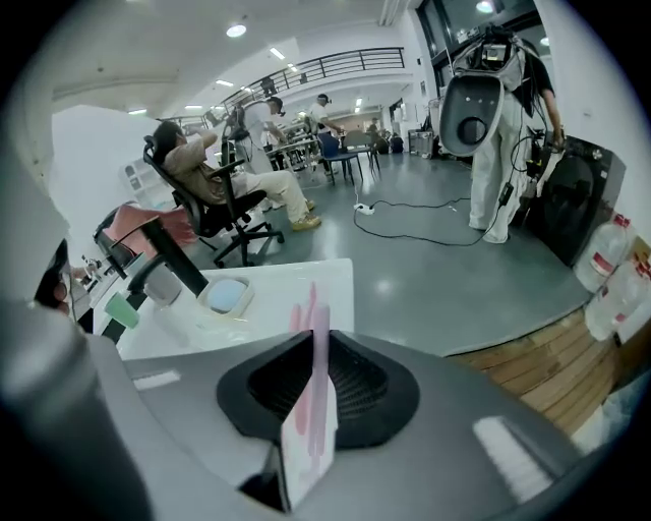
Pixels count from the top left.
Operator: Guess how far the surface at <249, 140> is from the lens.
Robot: 1.40 m
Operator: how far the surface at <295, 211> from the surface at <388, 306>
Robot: 1.05 m
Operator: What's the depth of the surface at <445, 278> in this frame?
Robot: 0.69 m
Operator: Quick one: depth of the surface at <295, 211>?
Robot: 1.31 m
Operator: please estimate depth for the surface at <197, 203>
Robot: 0.83 m
